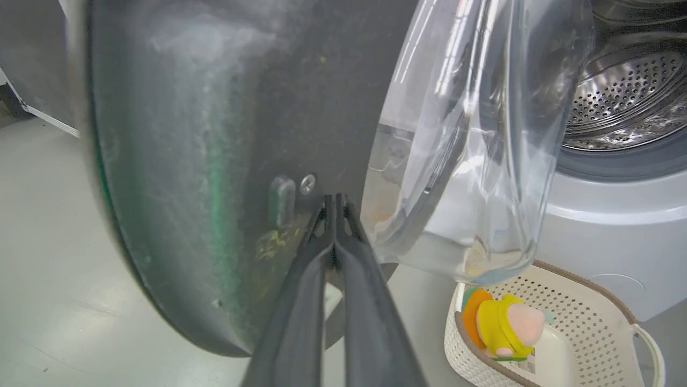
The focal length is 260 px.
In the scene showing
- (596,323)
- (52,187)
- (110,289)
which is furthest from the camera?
(52,187)

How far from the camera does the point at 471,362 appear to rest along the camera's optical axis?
1.311 feet

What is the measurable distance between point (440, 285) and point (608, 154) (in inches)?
16.30

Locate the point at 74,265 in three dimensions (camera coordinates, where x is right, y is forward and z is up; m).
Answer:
(-0.682, 0.647, -0.202)

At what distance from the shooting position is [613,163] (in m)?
0.42

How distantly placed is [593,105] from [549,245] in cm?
41.4

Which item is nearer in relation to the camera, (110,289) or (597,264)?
(597,264)

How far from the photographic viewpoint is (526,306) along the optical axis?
0.45 meters

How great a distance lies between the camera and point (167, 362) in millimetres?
505

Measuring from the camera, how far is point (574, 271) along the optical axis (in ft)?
1.73

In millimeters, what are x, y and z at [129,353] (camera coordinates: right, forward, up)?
(-427, 513, -340)

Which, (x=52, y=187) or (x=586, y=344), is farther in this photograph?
(x=52, y=187)

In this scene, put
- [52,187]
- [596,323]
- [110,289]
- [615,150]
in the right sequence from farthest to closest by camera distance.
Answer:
[52,187] > [110,289] > [596,323] > [615,150]

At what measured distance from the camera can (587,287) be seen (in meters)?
0.47

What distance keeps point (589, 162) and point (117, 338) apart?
3.210 ft

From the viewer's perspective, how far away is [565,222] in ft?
1.57

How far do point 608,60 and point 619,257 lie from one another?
0.47 metres

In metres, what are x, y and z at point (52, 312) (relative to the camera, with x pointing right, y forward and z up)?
(-0.661, 0.564, -0.288)

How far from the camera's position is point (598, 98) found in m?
0.63

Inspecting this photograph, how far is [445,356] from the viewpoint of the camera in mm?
510

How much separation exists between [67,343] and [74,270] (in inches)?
7.70

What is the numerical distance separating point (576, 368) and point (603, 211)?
31.0 cm

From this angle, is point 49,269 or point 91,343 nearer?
point 91,343
